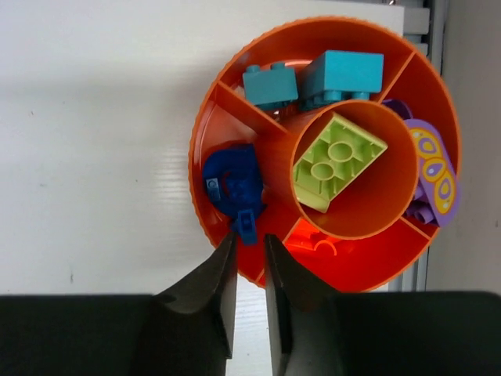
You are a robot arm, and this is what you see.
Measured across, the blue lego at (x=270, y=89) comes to 3.1 centimeters.
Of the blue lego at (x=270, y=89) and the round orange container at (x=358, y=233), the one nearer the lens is the round orange container.
